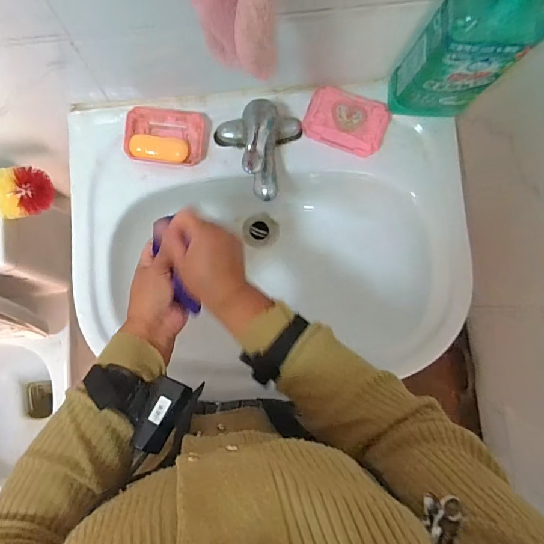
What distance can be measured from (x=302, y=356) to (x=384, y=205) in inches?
13.80

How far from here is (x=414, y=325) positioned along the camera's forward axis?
648 millimetres

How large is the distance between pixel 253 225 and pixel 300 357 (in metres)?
0.398

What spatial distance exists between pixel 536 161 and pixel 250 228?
0.444 metres

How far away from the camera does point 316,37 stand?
1.735 ft

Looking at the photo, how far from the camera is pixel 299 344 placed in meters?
0.411

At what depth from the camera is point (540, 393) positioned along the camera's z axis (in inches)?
26.15

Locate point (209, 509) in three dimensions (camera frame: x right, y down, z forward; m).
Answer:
(-0.036, 0.132, 0.231)

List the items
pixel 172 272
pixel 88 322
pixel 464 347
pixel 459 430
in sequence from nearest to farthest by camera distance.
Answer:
pixel 459 430
pixel 172 272
pixel 88 322
pixel 464 347

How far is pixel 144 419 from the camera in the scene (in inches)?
14.88

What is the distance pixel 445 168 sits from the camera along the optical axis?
0.632 meters

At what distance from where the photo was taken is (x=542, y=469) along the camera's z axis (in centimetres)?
66.3

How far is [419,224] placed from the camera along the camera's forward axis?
638 mm

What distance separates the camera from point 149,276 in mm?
442

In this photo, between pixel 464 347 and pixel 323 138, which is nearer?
pixel 323 138

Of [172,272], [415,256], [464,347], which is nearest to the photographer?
[172,272]

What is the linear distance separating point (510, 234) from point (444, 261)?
0.158 m

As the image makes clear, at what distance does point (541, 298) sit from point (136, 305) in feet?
1.899

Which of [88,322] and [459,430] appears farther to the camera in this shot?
[88,322]

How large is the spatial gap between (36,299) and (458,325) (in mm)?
887

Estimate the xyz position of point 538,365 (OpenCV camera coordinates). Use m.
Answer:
(0.385, 0.137, 0.666)

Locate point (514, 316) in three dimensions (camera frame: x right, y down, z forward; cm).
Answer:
(37.5, 6.9, 70.6)

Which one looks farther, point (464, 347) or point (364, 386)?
point (464, 347)
